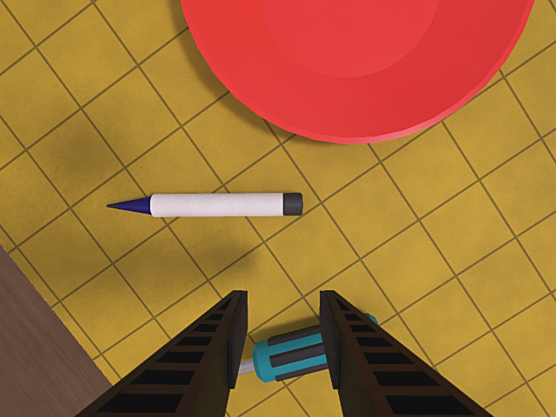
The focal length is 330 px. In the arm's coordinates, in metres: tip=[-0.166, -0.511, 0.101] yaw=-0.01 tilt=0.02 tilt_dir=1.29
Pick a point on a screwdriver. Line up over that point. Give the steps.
Screwdriver: at (287, 355)
Going straight down, the gripper lands at: (282, 259)
Error right in the picture ≈ 0.002 m
Error up in the picture ≈ -0.047 m
Picture right, in the arm's axes = (cos(yaw), sin(yaw)) = (cos(-0.01), sin(-0.01)) = (1.000, -0.010)
Picture up, in the arm's axes = (-sin(yaw), cos(yaw)) = (0.010, 1.000)
Move = error right · picture right + error up · picture up = 0.002 · (1.000, -0.010) + (-0.047) · (0.010, 1.000) = (0.002, -0.047) m
Goal = tip + move = (-0.166, -0.511) + (0.002, -0.047) = (-0.164, -0.558) m
Length of the move = √(0.002² + (-0.047)²) = 0.047 m
Lined up already (within 0.02 m)? 0.047 ≥ 0.02, so no
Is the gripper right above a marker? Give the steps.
Marker: at (215, 204)
Going straight down, the gripper lands at: (282, 259)
Error right in the picture ≈ -0.036 m
Error up in the picture ≈ 0.034 m
Picture right, in the arm's axes = (cos(yaw), sin(yaw)) = (cos(-0.01), sin(-0.01)) = (1.000, -0.010)
Picture up, in the arm's axes = (-sin(yaw), cos(yaw)) = (0.010, 1.000)
Move = error right · picture right + error up · picture up = -0.036 · (1.000, -0.010) + 0.034 · (0.010, 1.000) = (-0.036, 0.034) m
Goal = tip + move = (-0.166, -0.511) + (-0.036, 0.034) = (-0.202, -0.477) m
Length of the move = √((-0.036)² + 0.034²) = 0.050 m
Lined up (within 0.02 m)? 0.050 ≥ 0.02, so no
